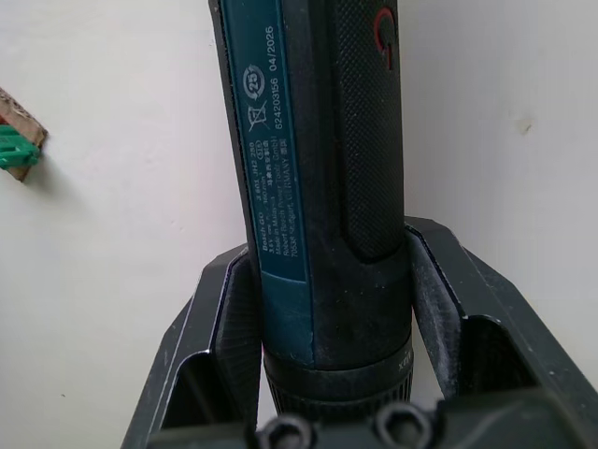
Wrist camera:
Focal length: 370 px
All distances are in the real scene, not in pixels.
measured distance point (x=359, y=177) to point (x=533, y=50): 61 millimeters
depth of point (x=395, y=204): 73 millimeters
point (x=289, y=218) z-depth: 71 millimeters
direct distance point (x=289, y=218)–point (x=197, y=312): 25 millimeters
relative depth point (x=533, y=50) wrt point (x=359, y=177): 21 millimeters
